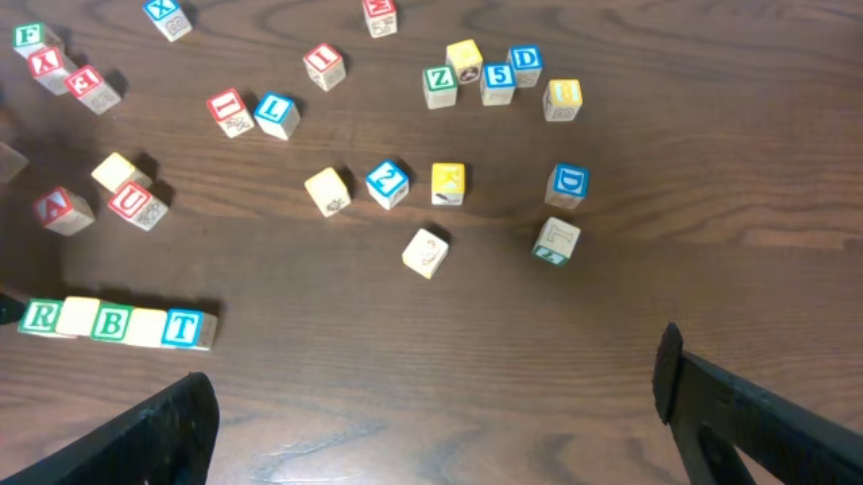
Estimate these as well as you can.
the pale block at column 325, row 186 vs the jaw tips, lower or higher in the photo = higher
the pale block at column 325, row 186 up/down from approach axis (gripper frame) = 5.2 centimeters down
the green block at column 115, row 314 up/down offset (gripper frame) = 13.8 centimeters down
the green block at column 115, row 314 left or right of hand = left
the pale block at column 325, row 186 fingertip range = 33.5 centimeters
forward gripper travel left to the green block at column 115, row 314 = 23.4 centimeters
